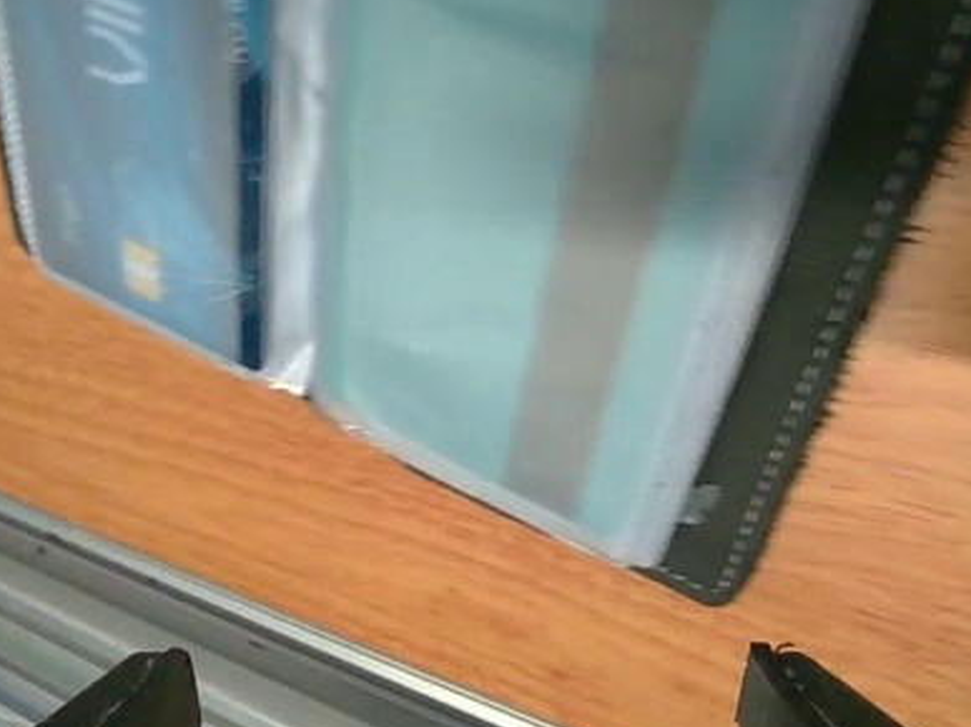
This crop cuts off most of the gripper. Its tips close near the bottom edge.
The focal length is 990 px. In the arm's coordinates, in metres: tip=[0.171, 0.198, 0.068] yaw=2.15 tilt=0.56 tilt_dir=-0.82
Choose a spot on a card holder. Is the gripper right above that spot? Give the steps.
Card holder: at (500, 109)
Spot straight below the gripper: (666, 442)
Gap right in the image: about -0.025 m
Gap up in the image: about 0.042 m
Image right, in the arm's axes = (cos(yaw), sin(yaw)) = (cos(2.15), sin(2.15)) = (-0.547, 0.837)
Image up, in the arm's axes = (-sin(yaw), cos(yaw)) = (-0.837, -0.547)
Move = gap right * image right + gap up * image up = -0.025 * (-0.547, 0.837) + 0.042 * (-0.837, -0.547) = (-0.021, -0.044) m
Target = tip + move = (0.171, 0.198) + (-0.021, -0.044) = (0.150, 0.154) m
Length of the move = sqrt((-0.021)^2 + (-0.044)^2) = 0.049 m
Lined up (within 0.02 m)? 0.049 >= 0.02, so no
